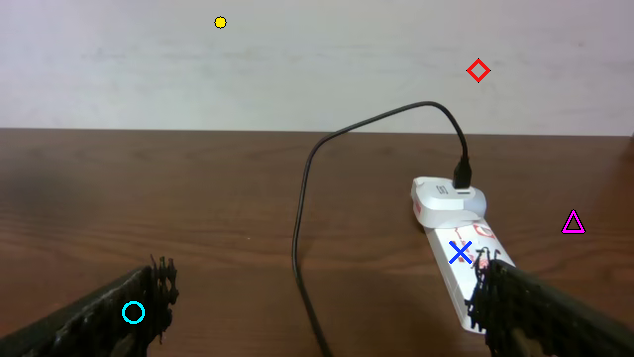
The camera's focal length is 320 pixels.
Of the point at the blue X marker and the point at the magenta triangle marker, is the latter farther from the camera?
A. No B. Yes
B
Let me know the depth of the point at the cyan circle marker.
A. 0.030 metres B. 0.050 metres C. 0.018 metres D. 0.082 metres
D
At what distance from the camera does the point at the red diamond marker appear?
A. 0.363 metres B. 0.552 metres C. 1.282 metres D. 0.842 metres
B
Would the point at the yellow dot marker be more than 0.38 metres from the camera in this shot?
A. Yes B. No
A
